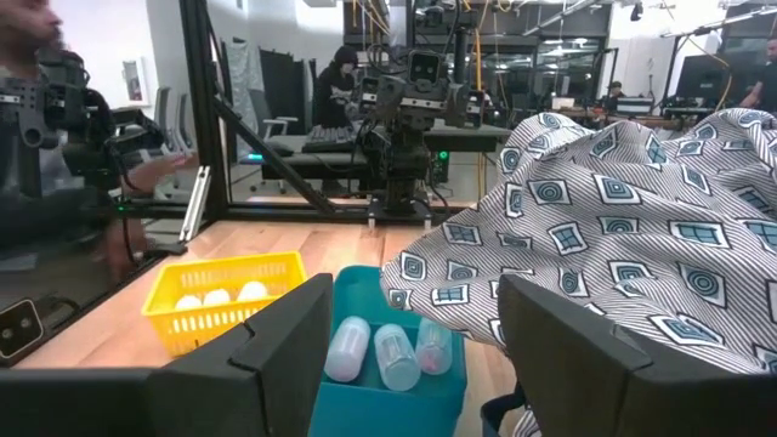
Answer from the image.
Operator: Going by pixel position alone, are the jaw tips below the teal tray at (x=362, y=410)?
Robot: Nope.
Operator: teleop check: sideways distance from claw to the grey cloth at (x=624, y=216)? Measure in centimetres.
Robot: 11.2 cm right.
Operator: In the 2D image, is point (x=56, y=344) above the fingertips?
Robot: Nope.
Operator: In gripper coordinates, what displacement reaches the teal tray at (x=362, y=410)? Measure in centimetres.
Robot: 2.6 cm left, 15.6 cm down and 10.8 cm forward.
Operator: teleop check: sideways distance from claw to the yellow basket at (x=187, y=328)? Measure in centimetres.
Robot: 19.8 cm left.
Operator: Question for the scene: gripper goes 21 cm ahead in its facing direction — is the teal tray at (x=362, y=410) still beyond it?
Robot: Nope.
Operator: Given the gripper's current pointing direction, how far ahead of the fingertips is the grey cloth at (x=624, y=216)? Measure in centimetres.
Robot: Approx. 9.4 cm.
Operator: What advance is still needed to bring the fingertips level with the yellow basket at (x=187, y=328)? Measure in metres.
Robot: Approx. 0.216 m.
